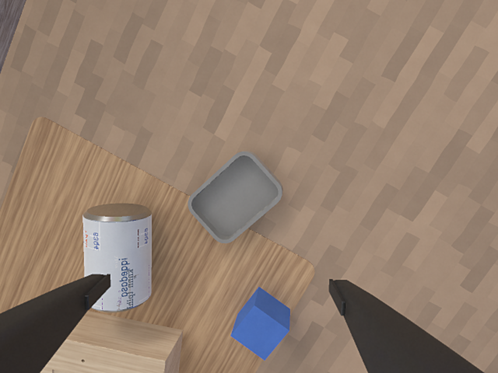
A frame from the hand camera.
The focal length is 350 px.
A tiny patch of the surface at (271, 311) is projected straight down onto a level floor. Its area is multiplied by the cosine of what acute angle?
90°
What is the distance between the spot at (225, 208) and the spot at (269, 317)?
13 cm
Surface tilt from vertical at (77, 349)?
90°
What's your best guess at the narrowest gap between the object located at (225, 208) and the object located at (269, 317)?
7 cm
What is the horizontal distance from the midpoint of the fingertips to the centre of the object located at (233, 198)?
5 cm
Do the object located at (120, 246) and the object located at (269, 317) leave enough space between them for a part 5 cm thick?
yes
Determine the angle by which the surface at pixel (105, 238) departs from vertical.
83°
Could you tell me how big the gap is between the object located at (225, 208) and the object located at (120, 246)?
4 cm
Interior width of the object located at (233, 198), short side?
6 cm
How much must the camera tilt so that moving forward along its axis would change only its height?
12°
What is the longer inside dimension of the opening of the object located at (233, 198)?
9 cm
